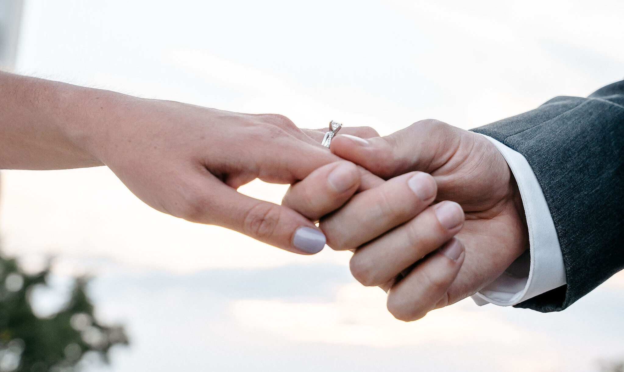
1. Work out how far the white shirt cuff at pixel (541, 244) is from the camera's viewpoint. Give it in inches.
around 11.7 inches
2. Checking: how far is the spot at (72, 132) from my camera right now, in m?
around 0.271 meters
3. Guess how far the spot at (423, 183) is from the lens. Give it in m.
around 0.255 meters
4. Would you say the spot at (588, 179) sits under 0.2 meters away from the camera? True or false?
false
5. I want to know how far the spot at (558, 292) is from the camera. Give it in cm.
around 31.9 centimeters
